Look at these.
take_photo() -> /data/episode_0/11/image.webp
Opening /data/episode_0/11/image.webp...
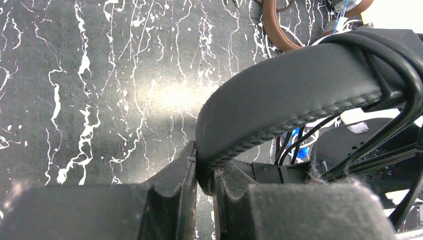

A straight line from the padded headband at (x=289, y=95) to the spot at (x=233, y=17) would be 0.344 m long.
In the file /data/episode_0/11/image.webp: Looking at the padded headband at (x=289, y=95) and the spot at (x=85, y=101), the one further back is the spot at (x=85, y=101).
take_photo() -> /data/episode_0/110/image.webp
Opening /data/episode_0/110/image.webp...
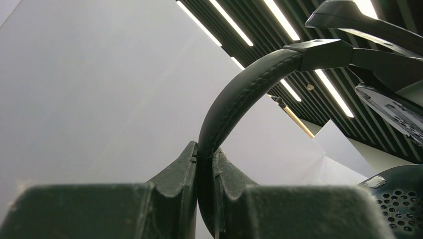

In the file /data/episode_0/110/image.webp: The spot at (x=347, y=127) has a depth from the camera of 3.366 m.
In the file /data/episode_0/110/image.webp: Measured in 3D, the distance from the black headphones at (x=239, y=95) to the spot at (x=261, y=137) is 0.832 m.
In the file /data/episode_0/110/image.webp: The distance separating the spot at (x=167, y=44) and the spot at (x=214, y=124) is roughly 0.650 m.
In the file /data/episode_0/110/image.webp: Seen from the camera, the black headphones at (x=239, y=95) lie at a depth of 0.104 m.
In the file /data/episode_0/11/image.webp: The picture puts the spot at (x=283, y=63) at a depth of 0.086 m.
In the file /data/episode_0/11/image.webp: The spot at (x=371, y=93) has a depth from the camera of 0.073 m.
